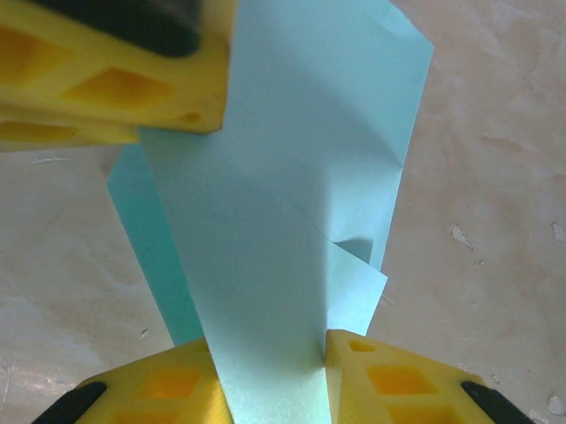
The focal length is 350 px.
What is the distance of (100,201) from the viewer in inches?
4.45

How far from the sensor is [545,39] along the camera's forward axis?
162 millimetres

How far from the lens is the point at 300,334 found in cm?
8.3

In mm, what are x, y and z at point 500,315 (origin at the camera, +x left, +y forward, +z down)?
(-89, 142, 41)

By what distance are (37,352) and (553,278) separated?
7.79 inches

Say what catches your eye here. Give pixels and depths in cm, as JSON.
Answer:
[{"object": "paper", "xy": [283, 177], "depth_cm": 12.5}]

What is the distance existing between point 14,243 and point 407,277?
135 millimetres

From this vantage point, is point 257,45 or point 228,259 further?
point 257,45

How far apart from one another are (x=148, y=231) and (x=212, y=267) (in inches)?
2.08

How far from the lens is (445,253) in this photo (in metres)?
0.14

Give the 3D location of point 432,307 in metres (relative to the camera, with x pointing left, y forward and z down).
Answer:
(-0.058, 0.135, 0.036)

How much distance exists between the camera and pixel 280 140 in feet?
0.41

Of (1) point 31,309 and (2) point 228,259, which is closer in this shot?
(2) point 228,259

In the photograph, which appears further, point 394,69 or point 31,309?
point 394,69

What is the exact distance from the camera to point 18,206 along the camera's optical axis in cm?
10.8

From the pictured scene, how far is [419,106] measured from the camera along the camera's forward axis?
143 mm

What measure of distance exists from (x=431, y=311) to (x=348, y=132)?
77 millimetres

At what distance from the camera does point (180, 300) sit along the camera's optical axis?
0.364 ft
